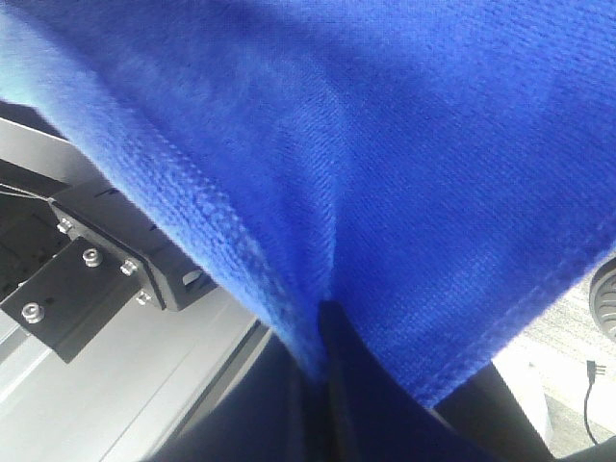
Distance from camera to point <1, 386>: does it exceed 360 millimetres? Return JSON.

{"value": false}

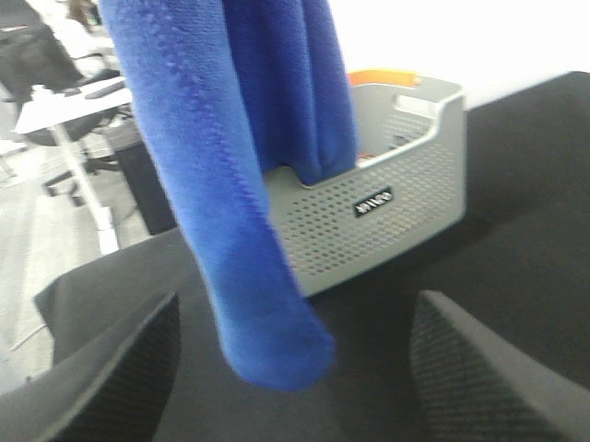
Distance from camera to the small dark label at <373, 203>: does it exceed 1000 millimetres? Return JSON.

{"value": false}

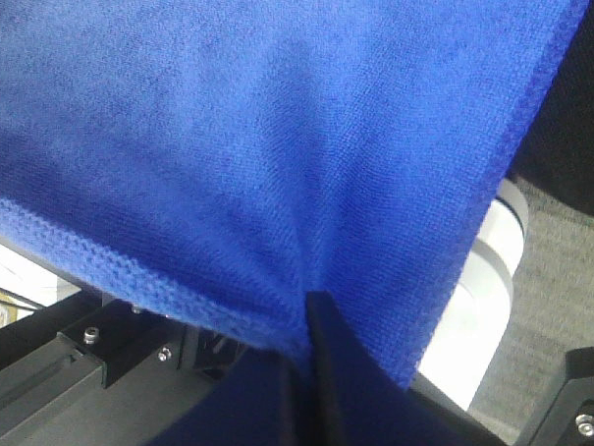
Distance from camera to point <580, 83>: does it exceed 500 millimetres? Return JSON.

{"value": false}

